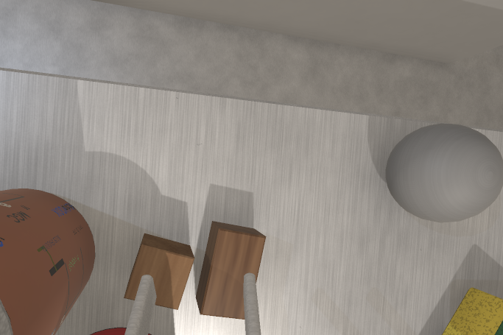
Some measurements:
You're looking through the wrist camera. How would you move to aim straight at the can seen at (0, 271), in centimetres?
left: 5.3; up: 1.5
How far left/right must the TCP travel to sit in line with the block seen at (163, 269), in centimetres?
left: 2.5
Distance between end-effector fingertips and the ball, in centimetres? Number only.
15.0
